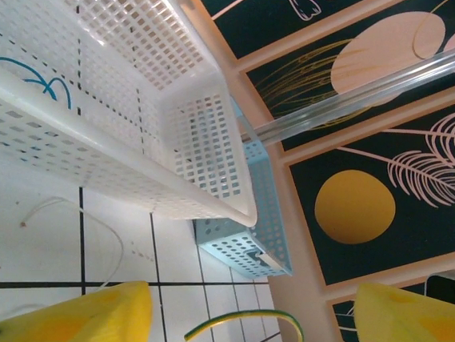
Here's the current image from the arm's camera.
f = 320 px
1. what's the forward distance to the blue basket near [254, 250] from the fingertips along the gripper's pointing direction
Answer in meters. Leave out the unit.
0.299
2. How should I move, left or right, to get my gripper in line with the white basket near [148, 124]?
left
3. Forward distance along the approach axis, fingertips to the white basket near [148, 124], in meters? Leave out the unit.
0.346
4. Which side of the fingers is the blue basket near [254, 250] on, and how far over, in meters? Leave out the unit. Use signs: + is right.
0.008
